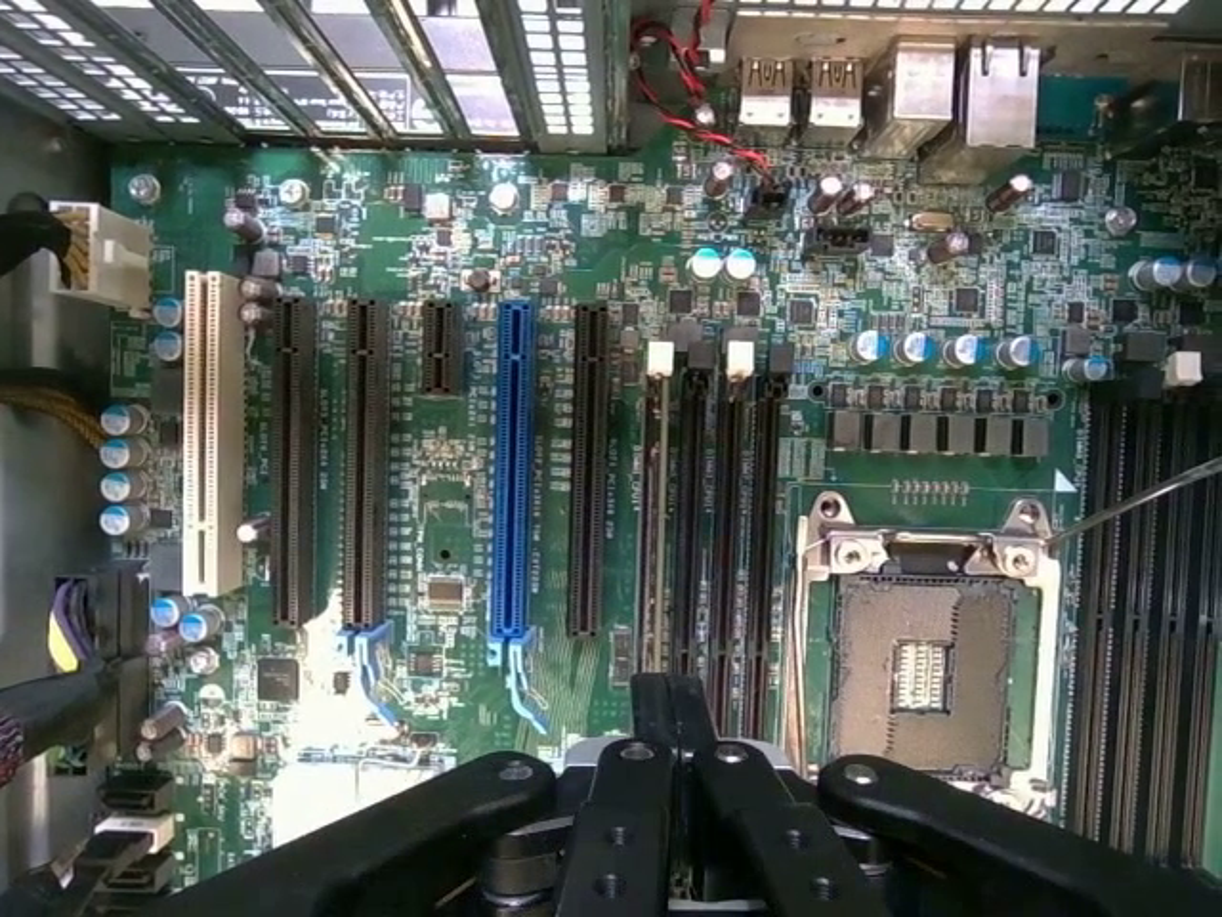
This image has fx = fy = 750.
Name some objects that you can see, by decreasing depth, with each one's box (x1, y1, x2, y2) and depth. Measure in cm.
green motherboard: [113, 105, 1218, 885]; 20.8 cm
white cable connector: [48, 201, 153, 315]; 18.9 cm
red wire: [630, 0, 771, 178]; 17.9 cm

